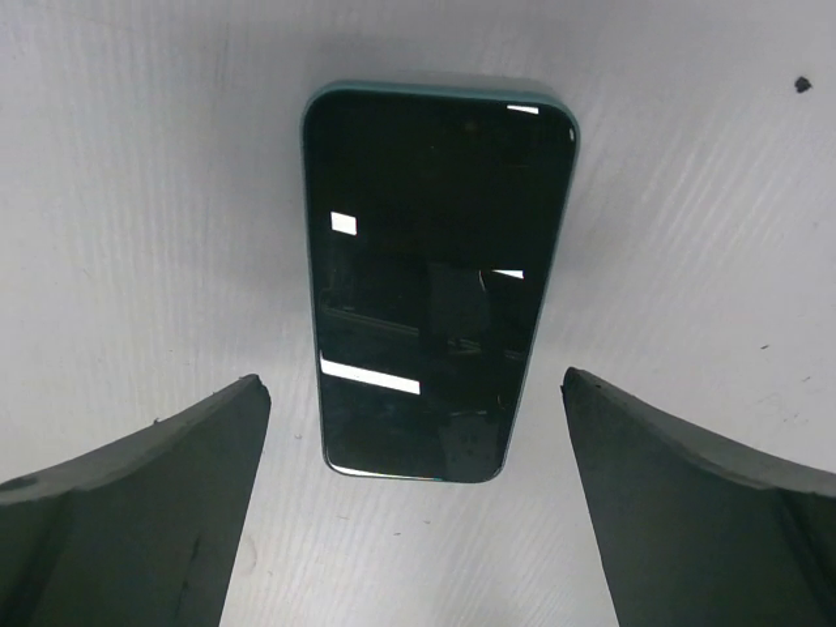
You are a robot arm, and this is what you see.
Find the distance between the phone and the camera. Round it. The depth is 14 centimeters.
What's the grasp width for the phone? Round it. roughly 7 centimeters
